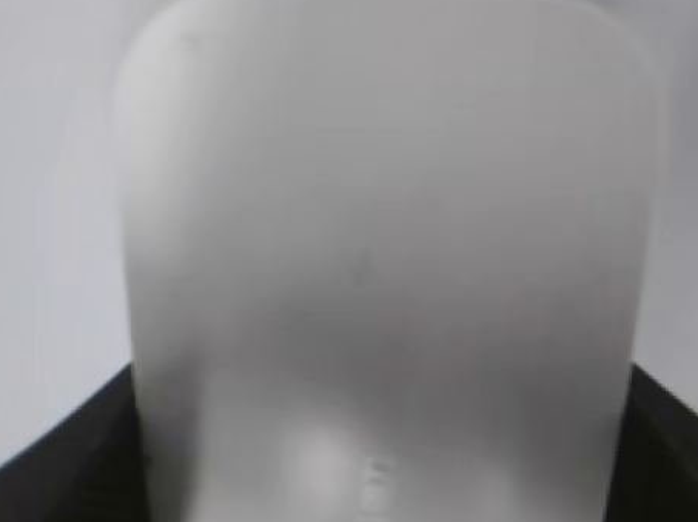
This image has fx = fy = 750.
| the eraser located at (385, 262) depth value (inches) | 3.8 |
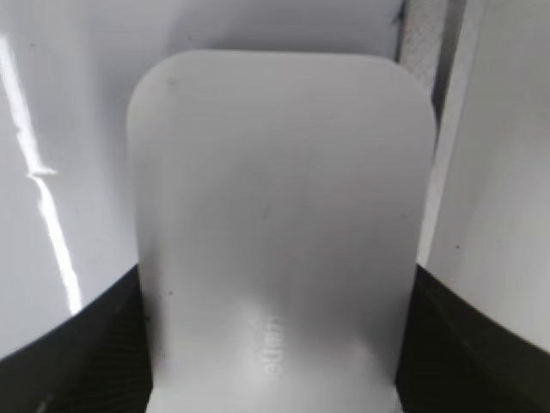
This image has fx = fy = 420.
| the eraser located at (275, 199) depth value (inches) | 3.6 |
